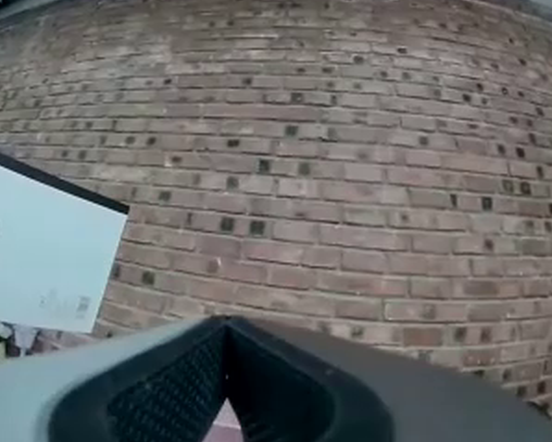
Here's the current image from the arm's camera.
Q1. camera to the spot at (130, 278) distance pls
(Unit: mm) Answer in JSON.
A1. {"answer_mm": 702}

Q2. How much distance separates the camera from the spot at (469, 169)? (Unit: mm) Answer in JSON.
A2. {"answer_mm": 751}

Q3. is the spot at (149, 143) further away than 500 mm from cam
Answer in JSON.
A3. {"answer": true}

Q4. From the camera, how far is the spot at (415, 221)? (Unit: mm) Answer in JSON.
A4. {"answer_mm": 725}

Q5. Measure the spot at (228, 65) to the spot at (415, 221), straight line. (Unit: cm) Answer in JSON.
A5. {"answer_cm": 74.6}

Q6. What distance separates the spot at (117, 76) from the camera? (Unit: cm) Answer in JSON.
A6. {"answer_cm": 84.5}

